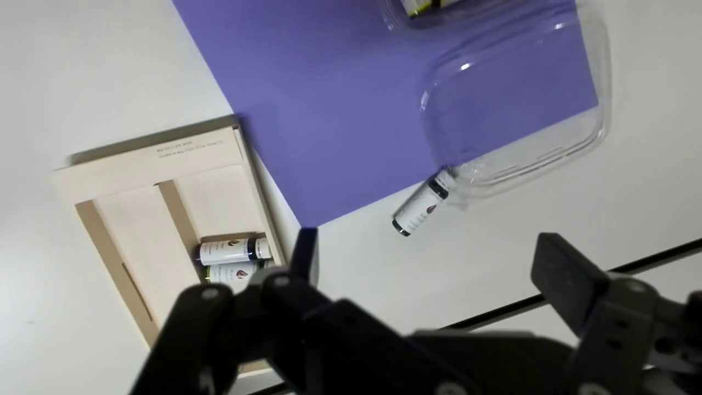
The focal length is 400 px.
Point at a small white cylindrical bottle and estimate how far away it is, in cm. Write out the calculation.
Location: (419, 210)
Edges: (396, 230), (451, 175)
Size in the image = √((451 − 396)² + (230 − 175)²) = 78 px
Physical size ≈ 7.9 cm
Depth = focal length × physical size ÷ size in the image = 400 × 7.9 ÷ 78 = 40.5 cm
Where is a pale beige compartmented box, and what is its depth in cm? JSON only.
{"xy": [148, 165], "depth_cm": 37.9}
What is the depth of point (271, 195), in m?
0.424
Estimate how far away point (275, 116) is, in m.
0.392
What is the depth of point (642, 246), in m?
0.467
